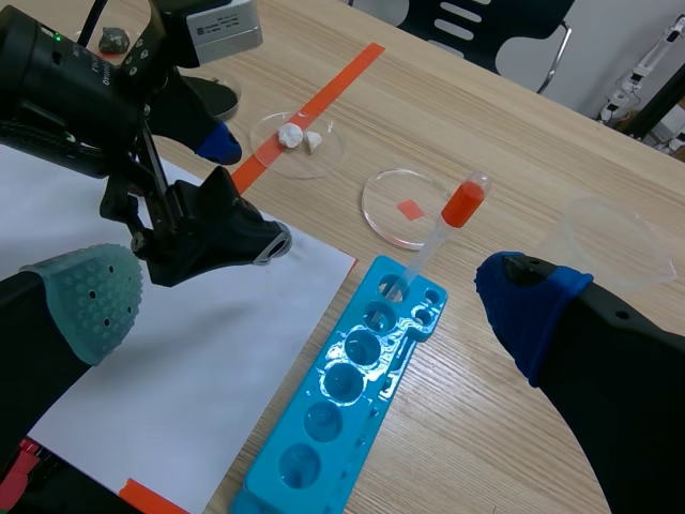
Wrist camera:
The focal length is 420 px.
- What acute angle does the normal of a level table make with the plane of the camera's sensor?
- Roughly 55 degrees
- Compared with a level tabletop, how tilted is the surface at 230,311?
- Roughly 0 degrees
